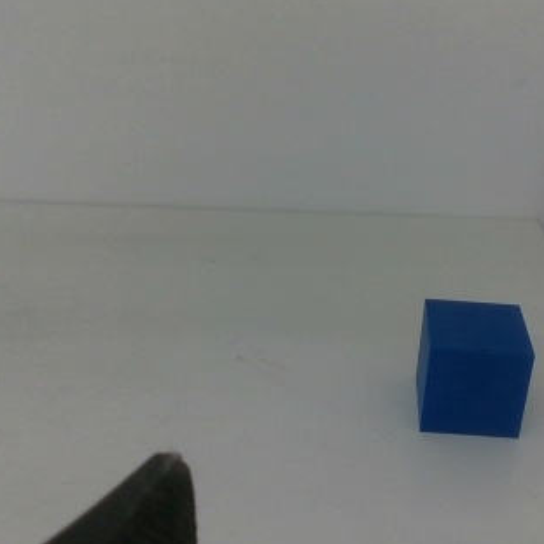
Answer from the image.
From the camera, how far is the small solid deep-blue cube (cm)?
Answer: 37.0
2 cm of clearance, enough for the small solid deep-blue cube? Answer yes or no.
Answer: no
